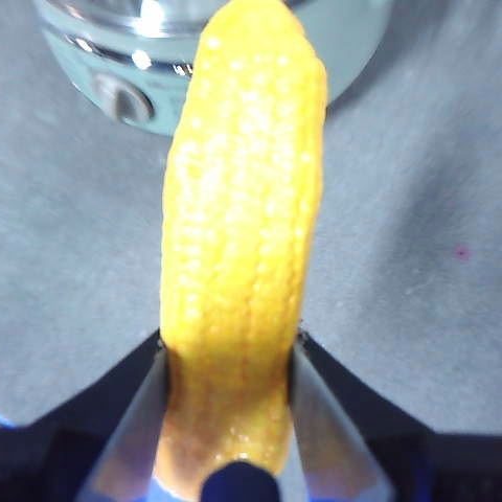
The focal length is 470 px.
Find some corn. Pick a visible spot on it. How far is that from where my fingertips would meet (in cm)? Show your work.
Where the fingertips would meet: at (233, 340), depth: about 13.4 cm
Corn: at (243, 175), depth: about 10.9 cm
Forward = object depth - fingertip depth = 10.9 - 13.4 = -2.5 cm
Right of the fingertips: about 0.2 cm
Down from the fingertips: about -4.3 cm
Total distance = sqrt(forward^2 + right^2 + down^2) = sqrt((-2.5)^2 + 0.2^2 + (-4.3)^2) = 5.0 cm
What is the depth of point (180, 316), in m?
0.115
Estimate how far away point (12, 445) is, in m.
0.063
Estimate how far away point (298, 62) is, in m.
0.109
